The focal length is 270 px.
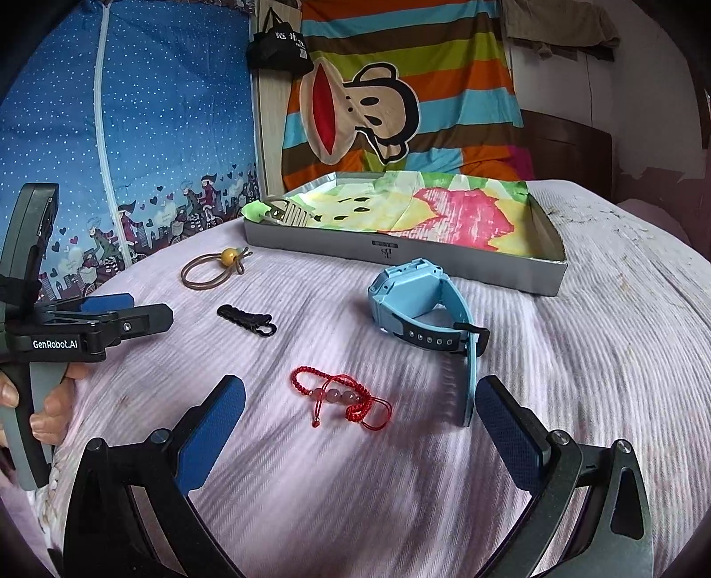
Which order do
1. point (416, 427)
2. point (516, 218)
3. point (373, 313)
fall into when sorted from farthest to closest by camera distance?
point (516, 218) → point (373, 313) → point (416, 427)

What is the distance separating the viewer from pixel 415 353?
0.161 m

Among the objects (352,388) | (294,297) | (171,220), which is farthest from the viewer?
(171,220)

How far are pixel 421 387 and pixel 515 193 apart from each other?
1.199ft

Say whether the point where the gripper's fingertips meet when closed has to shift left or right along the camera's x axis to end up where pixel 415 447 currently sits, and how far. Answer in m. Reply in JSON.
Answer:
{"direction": "right", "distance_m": 0.027}

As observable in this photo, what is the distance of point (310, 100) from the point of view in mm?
1206

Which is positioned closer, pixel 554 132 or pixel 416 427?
pixel 416 427

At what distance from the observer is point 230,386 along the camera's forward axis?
0.314 ft

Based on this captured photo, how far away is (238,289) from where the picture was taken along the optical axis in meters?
0.225

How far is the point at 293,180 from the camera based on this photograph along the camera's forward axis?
1369 mm

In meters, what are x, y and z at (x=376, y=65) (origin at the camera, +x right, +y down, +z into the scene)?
(0.114, -1.374, 1.161)

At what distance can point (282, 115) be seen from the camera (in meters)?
1.220

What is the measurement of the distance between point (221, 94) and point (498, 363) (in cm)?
126.5

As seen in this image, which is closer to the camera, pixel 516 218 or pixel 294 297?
pixel 294 297

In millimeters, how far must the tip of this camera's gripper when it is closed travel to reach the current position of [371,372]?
30

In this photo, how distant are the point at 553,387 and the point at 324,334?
148mm

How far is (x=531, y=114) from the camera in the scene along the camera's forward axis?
104.6cm

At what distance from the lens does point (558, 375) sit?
11.9cm

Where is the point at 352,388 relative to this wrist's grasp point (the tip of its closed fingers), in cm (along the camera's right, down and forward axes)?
(-0.4, 1.4, 2.2)

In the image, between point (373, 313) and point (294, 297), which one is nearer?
point (373, 313)

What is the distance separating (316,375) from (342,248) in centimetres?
13.7

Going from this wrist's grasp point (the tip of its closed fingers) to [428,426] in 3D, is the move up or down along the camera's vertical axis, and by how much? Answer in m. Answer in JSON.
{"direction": "down", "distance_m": 0.026}

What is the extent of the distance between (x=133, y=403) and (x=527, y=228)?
1.421 feet

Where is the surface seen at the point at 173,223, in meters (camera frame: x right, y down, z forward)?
(-0.647, -0.267, 0.775)

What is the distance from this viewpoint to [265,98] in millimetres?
1071

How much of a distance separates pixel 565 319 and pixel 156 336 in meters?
0.304

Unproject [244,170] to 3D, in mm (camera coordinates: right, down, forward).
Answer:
(-500, -577, 1044)
